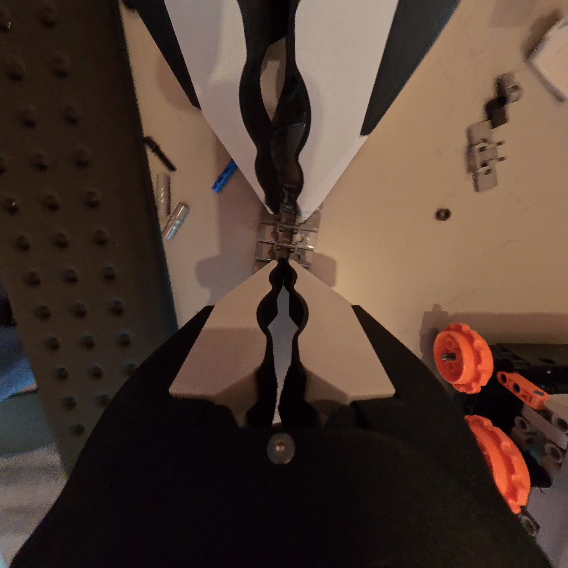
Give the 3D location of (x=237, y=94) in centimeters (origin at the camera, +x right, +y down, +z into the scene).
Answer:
(-1.6, -6.7, 8.5)

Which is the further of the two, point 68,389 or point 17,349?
point 17,349

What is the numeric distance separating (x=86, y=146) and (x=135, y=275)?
0.245 ft

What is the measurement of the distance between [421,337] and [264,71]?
198 millimetres

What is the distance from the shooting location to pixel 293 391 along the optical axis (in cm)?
17.8

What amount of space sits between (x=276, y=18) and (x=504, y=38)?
0.447 feet

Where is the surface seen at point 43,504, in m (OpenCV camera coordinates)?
(-1.215, 1.112, 1.203)

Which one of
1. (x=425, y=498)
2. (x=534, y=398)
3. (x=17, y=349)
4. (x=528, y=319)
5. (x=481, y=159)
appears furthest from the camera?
(x=17, y=349)

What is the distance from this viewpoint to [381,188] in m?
0.150

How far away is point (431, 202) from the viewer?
151 millimetres

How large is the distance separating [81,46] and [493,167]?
0.777 feet

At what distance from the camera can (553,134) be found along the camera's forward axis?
141mm

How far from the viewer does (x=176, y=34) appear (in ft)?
0.246

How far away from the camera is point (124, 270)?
5.76 inches

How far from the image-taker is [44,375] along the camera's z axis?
160mm

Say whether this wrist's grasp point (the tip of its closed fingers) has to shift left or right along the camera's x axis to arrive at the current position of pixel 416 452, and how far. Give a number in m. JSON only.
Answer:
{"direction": "right", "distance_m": 0.027}

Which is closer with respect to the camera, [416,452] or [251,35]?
[416,452]

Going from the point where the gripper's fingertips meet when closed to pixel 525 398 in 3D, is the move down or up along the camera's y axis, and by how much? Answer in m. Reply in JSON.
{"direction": "down", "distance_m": 0.075}

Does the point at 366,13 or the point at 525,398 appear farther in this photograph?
the point at 525,398

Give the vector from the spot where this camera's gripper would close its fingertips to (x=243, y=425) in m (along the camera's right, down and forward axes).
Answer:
(-0.031, 0.123, 0.030)

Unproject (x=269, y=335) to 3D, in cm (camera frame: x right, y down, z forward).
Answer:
(-0.5, 1.8, 8.3)

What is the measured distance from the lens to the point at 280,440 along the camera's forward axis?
52 mm

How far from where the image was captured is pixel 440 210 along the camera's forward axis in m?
0.150

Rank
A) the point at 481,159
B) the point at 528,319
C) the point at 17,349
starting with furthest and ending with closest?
the point at 17,349 → the point at 528,319 → the point at 481,159

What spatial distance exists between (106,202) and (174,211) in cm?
3.6

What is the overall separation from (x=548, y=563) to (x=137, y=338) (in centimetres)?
18.1

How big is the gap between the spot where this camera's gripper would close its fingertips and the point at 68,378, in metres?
0.165
